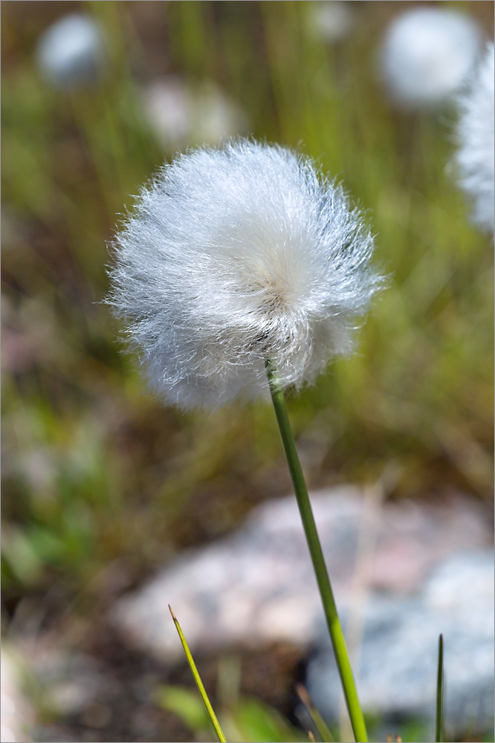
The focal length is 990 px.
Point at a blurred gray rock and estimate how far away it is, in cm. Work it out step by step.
Location: (284, 578)
Endpoints: (117, 625), (483, 516)
Apparent size = sqrt((483 - 117)**2 + (625 - 516)**2) = 382 px
Real size ~ 8.0 cm
Depth = focal length * real size / apparent size = 990 * 8.0 / 382 = 20.7 cm
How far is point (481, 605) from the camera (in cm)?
17.9
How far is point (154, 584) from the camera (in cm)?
21.0
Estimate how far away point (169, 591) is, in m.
0.206
